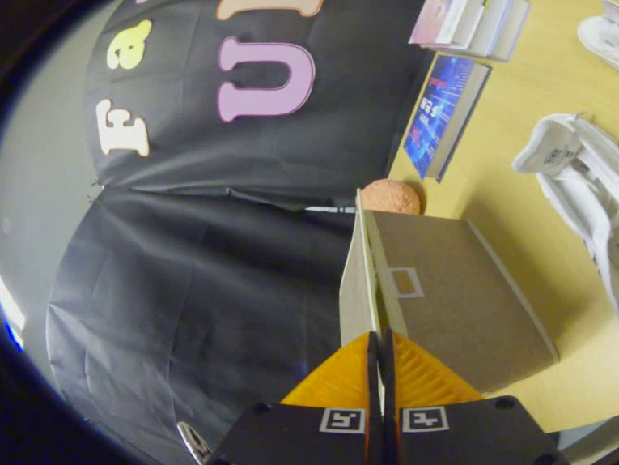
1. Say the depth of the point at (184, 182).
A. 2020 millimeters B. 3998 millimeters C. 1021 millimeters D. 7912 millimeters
C
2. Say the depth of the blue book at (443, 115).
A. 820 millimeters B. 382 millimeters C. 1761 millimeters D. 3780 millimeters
B
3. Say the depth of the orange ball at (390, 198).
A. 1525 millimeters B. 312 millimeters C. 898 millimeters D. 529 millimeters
D
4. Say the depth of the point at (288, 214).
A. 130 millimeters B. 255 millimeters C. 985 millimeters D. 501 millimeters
C
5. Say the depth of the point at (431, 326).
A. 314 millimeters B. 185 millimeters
B
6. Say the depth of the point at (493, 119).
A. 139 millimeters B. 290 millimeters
B
